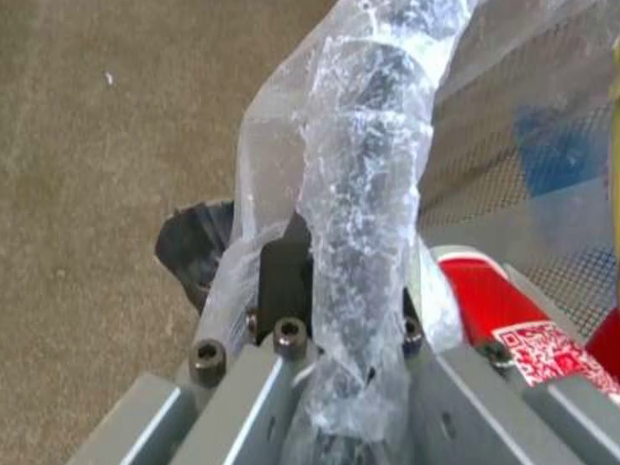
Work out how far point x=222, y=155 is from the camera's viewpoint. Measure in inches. 22.6 in
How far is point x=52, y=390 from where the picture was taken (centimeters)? 36.7 cm
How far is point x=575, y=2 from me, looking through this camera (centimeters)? 16.3 cm
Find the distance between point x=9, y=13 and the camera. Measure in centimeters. 56.3 cm
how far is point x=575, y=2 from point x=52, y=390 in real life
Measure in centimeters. 43.4 cm
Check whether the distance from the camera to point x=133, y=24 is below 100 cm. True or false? true
